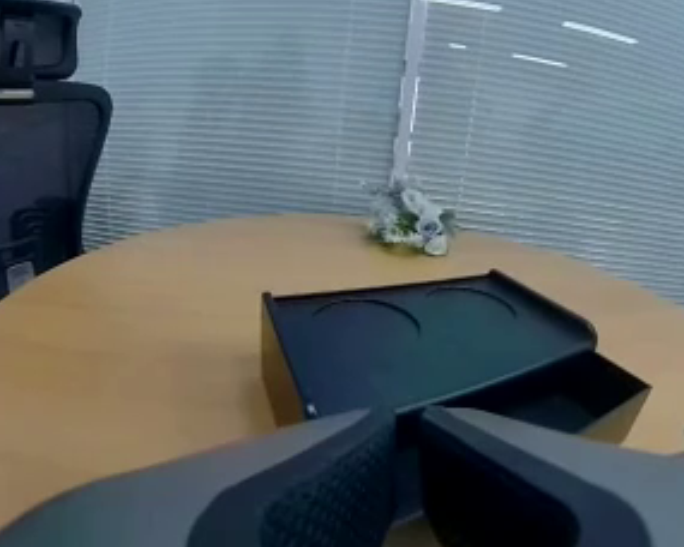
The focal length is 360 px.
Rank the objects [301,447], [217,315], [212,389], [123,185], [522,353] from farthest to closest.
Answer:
[123,185], [217,315], [212,389], [522,353], [301,447]

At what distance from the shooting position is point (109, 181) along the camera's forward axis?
99.9cm

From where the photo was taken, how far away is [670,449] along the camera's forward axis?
0.197 metres

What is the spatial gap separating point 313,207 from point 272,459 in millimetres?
859

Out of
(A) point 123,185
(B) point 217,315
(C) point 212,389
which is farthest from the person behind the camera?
(A) point 123,185

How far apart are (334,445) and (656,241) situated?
3.657ft

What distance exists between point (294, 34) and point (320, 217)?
0.450 m

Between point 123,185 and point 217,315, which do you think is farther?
point 123,185

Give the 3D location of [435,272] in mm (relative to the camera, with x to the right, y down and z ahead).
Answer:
(138, -1, 525)

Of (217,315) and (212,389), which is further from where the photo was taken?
(217,315)

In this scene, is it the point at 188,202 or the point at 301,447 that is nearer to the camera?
the point at 301,447

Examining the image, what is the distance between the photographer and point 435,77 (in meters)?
0.746

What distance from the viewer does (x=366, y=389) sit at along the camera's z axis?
190 mm

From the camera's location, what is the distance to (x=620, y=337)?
35.6 cm

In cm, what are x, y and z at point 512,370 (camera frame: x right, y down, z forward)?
(10.4, 6.2, 20.6)

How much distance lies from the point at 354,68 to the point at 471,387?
799mm

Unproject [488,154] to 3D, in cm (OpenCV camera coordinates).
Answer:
(34.6, -28.5, 78.9)

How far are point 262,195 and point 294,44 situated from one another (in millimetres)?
383

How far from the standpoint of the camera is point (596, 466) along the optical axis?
0.061 m

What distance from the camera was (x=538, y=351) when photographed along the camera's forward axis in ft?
0.737

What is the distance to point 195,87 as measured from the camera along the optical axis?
0.855m

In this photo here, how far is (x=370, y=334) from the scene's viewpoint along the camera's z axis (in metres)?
0.240

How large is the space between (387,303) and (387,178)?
2.069 ft
